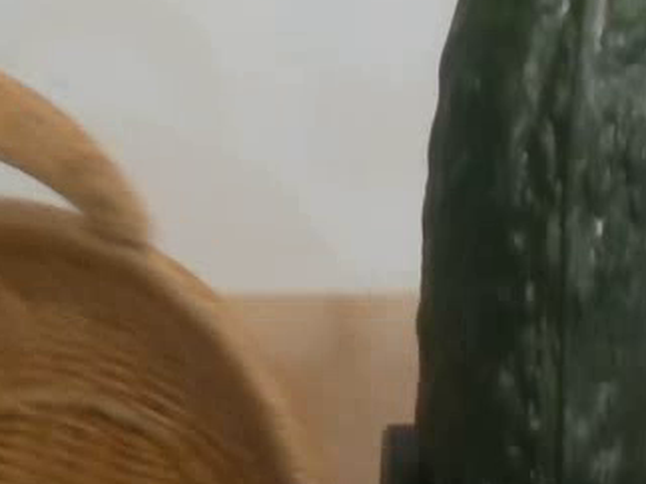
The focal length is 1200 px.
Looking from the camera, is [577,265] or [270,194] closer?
[577,265]

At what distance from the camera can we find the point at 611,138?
0.453 feet

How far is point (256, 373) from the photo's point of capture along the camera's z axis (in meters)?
0.347

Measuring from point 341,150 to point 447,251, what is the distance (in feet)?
0.945

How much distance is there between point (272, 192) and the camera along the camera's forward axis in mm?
433

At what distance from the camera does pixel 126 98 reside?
1.534 feet

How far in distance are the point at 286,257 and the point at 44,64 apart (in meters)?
0.142

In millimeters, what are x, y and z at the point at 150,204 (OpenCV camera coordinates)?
(-64, -14, 445)

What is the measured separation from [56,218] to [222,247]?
0.282ft

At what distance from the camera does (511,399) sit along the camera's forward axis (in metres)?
0.141

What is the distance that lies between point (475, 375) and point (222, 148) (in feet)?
1.025

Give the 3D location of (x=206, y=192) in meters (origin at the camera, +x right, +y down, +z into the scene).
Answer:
(-0.043, -0.018, 0.441)

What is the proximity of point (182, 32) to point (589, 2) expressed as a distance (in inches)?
13.84

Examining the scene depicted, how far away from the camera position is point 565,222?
0.452 feet

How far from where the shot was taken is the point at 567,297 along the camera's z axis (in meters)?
0.138

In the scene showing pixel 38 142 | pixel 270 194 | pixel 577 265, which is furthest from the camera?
pixel 270 194

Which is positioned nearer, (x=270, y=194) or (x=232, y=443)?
(x=232, y=443)

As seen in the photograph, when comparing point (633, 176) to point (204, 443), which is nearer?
point (633, 176)

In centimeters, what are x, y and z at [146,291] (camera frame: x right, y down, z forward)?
(-5.3, 1.5, 36.1)

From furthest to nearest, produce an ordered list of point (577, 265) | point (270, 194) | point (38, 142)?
point (270, 194), point (38, 142), point (577, 265)

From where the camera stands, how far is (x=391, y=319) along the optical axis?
0.373 meters

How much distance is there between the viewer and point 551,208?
13.8 cm

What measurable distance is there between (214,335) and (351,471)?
0.187 ft
